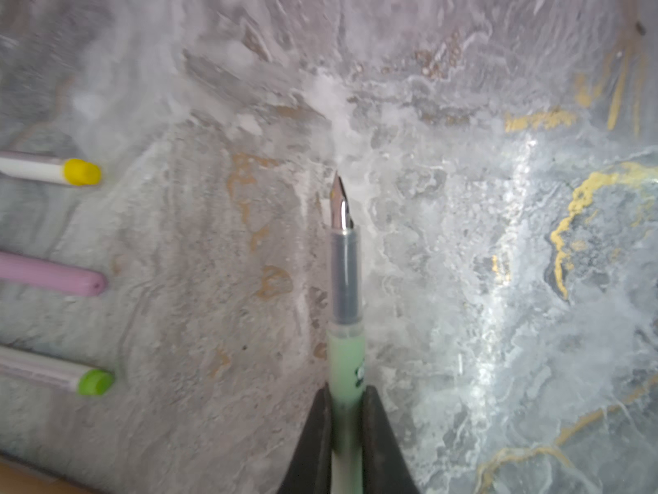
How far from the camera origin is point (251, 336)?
0.12m

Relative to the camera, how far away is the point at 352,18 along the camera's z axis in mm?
102

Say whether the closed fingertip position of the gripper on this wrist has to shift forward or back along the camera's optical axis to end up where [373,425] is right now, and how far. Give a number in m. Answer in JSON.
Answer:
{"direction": "back", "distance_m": 0.021}

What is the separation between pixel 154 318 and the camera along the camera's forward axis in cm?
13.2

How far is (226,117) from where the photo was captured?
116 mm

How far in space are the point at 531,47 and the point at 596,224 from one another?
6.2 cm

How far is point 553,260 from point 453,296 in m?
0.04

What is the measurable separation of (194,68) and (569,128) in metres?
0.14

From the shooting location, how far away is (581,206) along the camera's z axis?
0.09 m

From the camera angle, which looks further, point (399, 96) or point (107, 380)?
point (107, 380)

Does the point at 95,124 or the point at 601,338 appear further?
the point at 95,124

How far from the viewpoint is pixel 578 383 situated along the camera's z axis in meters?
0.10

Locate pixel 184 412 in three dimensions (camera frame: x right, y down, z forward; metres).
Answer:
(-0.065, 0.071, 0.133)

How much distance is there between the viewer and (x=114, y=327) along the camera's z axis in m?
0.14

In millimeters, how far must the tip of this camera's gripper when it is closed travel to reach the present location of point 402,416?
33

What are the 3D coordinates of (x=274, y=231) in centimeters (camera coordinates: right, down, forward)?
(-2.2, -0.6, 11.6)

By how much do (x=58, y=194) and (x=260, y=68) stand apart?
0.11 metres

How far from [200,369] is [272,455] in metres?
0.05

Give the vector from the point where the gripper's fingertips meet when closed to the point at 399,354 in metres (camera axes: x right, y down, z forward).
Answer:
(0.022, -0.009, 0.015)

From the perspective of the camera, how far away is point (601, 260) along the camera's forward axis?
0.300 ft

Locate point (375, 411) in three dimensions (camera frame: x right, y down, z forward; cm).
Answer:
(1.3, 4.4, 7.9)

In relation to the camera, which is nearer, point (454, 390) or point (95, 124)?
point (454, 390)

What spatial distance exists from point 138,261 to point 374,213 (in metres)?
0.11

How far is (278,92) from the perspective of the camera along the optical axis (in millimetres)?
110

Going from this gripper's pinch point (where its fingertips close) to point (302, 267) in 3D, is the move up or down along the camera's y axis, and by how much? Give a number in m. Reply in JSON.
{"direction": "up", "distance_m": 0.042}
